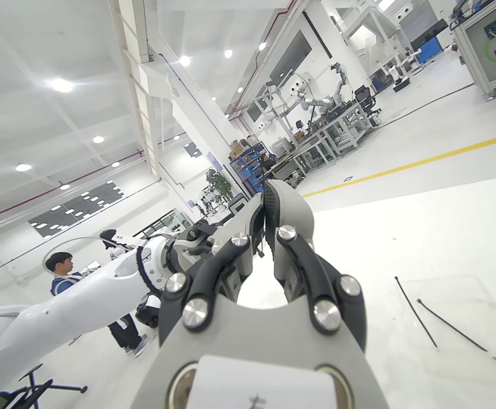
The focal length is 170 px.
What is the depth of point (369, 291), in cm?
31.3
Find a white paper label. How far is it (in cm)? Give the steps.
Position in the image: (224, 382)
Endpoints: (193, 382), (333, 382)
Apparent size = 333 - 193 = 140 px
Physical size ≈ 3.9 cm
Distance = focal length × physical size / apparent size = 170 × 3.9 / 140 = 4.7 cm
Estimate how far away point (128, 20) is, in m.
2.431
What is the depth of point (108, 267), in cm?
33.7
